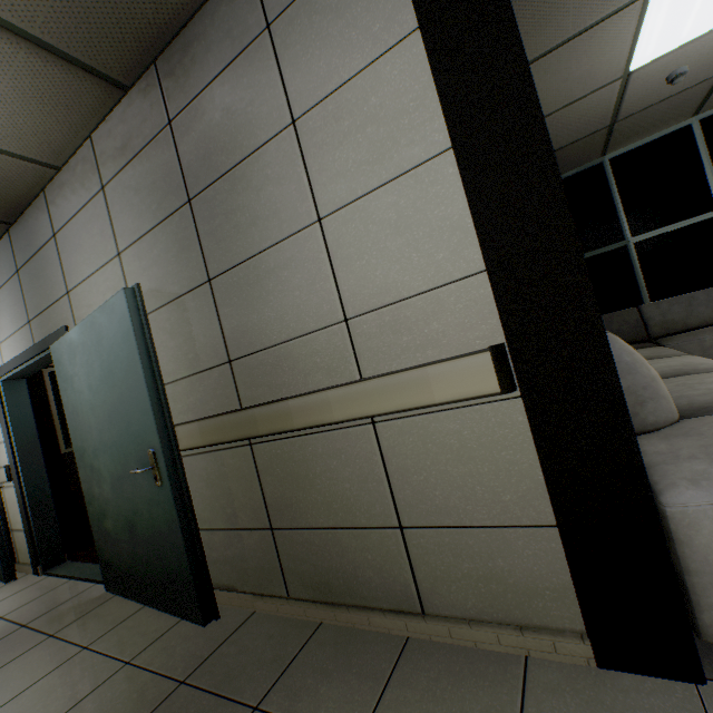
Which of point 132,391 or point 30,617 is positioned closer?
point 132,391

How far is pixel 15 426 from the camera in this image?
148 inches

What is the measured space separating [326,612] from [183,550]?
2.97 ft

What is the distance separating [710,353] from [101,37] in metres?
6.09

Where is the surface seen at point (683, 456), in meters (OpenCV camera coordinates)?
(1.19, 0.36, 1.30)

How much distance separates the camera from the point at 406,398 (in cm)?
149

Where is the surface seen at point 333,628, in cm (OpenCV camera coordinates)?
(-12, 137, 180)

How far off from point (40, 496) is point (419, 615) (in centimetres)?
428

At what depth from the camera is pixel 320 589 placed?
1.88m

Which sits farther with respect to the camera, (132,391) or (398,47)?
(132,391)

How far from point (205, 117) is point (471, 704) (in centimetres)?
291

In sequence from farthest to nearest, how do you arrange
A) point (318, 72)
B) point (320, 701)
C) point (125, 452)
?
point (125, 452) > point (318, 72) > point (320, 701)

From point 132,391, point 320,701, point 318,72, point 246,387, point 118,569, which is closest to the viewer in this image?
point 320,701

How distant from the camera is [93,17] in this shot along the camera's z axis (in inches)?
70.9

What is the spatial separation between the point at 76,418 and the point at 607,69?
5.44 meters

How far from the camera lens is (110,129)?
240cm

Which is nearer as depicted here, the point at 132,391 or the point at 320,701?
the point at 320,701

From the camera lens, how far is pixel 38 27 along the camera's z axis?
5.85 ft

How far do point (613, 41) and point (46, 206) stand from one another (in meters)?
4.83

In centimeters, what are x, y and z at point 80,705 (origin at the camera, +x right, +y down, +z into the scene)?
(-133, 169, 172)

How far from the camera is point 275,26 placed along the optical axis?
5.53ft

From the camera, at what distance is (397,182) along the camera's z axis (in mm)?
1471

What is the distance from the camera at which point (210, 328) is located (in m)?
2.11
